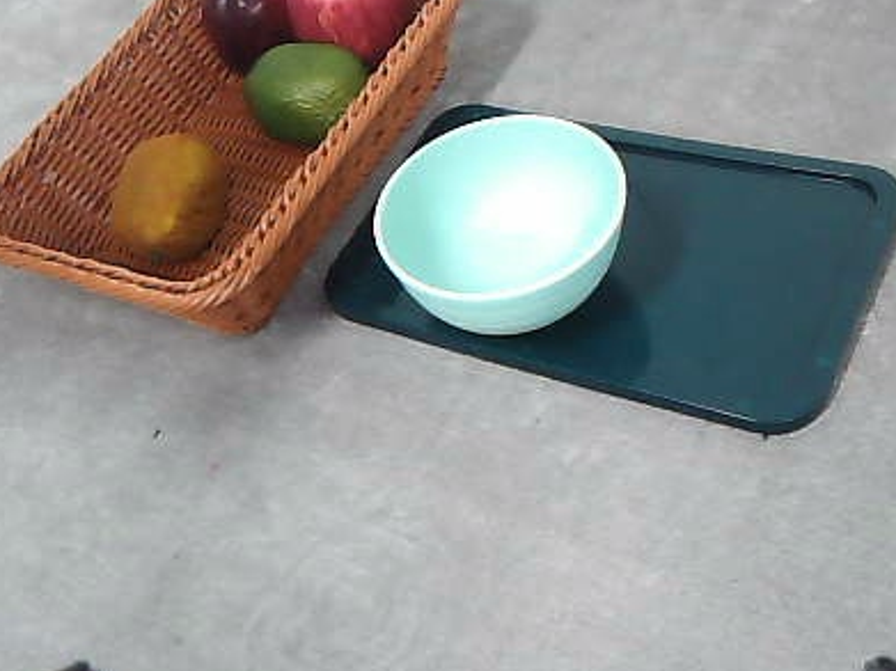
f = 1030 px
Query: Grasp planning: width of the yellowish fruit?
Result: The yellowish fruit: about 60 mm.
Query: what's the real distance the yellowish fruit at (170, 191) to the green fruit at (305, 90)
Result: Approximately 95 mm.
